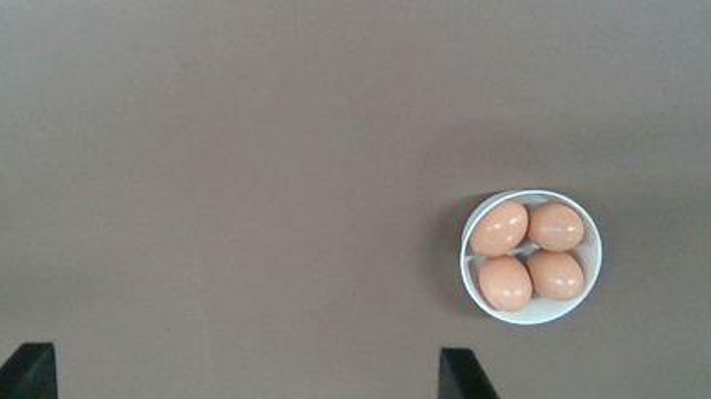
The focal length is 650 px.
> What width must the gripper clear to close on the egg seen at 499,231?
5.3 cm
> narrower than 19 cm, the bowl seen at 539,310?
yes
